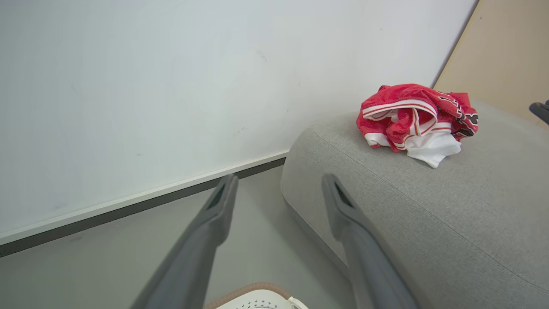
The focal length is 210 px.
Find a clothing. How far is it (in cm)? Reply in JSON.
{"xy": [416, 119], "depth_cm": 37.4}
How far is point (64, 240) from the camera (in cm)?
52.4
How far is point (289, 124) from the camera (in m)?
0.812
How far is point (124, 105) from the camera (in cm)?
46.2
